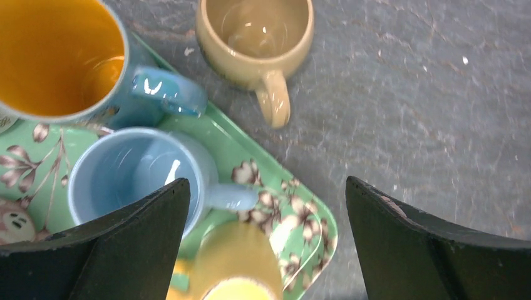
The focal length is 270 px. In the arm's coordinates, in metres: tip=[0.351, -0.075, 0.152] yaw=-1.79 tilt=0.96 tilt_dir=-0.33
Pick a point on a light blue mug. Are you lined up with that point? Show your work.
Light blue mug: at (141, 156)
Going straight down, the gripper lands at: (248, 177)
Gap right in the picture ≈ -0.104 m
Gap up in the picture ≈ 0.022 m
Picture right, in the arm's axes = (cos(yaw), sin(yaw)) = (cos(-1.79), sin(-1.79)) = (-0.217, -0.976)
Picture up, in the arm's axes = (-sin(yaw), cos(yaw)) = (0.976, -0.217)
Move = gap right · picture right + gap up · picture up = -0.104 · (-0.217, -0.976) + 0.022 · (0.976, -0.217) = (0.044, 0.097) m
Goal = tip + move = (0.351, -0.075) + (0.044, 0.097) = (0.395, 0.022) m
Length of the move = √(0.044² + 0.097²) = 0.107 m
Lined up (within 0.02 m)? 0.107 ≥ 0.02, so no
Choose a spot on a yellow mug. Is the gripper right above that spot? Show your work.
Yellow mug: at (233, 272)
Going straight down, the gripper lands at: (248, 177)
Gap right in the picture ≈ -0.018 m
Gap up in the picture ≈ -0.061 m
Picture right, in the arm's axes = (cos(yaw), sin(yaw)) = (cos(-1.79), sin(-1.79)) = (-0.217, -0.976)
Picture up, in the arm's axes = (-sin(yaw), cos(yaw)) = (0.976, -0.217)
Move = gap right · picture right + gap up · picture up = -0.018 · (-0.217, -0.976) + (-0.061) · (0.976, -0.217) = (-0.056, 0.031) m
Goal = tip + move = (0.351, -0.075) + (-0.056, 0.031) = (0.295, -0.044) m
Length of the move = √((-0.056)² + 0.031²) = 0.064 m
Lined up (within 0.02 m)? 0.064 ≥ 0.02, so no
